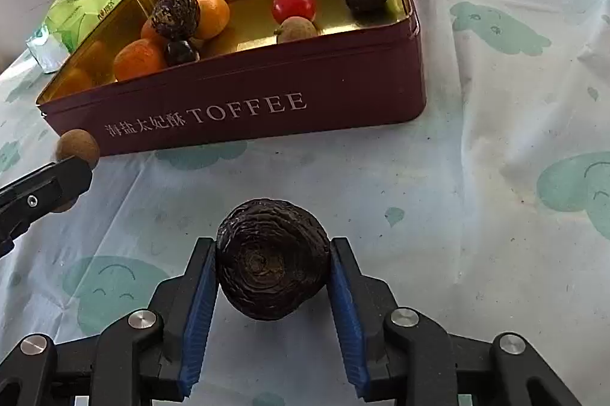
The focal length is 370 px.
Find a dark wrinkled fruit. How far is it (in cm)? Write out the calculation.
Location: (271, 245)
Endpoints: (273, 199), (273, 319)
Span in pixels = 319 − 199 = 120 px
Physical span ≈ 3.7 cm
Depth = focal length × physical span / span in pixels = 370 × 3.7 / 120 = 11.4 cm
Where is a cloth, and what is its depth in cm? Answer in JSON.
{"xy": [566, 196], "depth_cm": 10.8}
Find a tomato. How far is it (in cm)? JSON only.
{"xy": [295, 1], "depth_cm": 23.3}
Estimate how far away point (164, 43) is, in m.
0.262
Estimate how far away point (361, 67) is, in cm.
14.7
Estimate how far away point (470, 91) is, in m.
0.161
